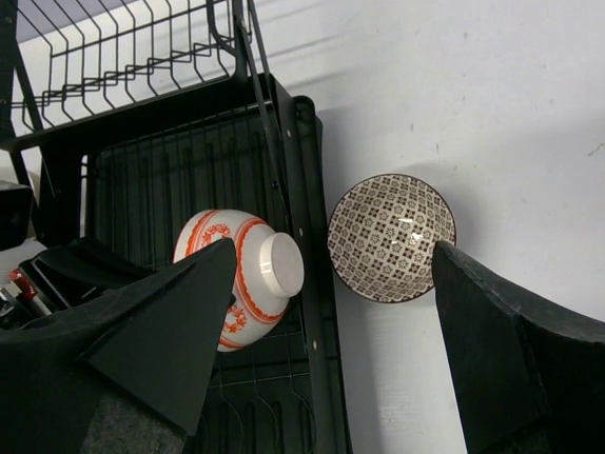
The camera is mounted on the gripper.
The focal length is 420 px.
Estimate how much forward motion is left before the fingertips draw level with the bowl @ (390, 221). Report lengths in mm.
170 mm

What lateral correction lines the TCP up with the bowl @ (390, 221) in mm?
right by 49 mm

